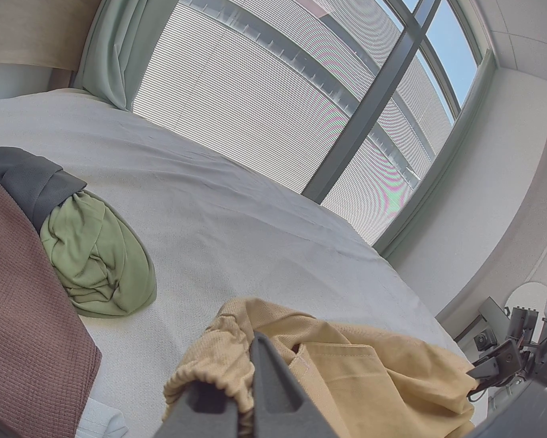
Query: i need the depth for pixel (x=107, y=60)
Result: ~55.4cm
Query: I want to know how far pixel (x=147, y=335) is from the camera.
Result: ~14.0cm
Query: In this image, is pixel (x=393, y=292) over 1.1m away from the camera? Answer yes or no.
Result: No
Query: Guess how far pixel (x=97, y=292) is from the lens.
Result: ~12.6cm
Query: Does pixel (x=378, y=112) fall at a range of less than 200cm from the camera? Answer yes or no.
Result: Yes
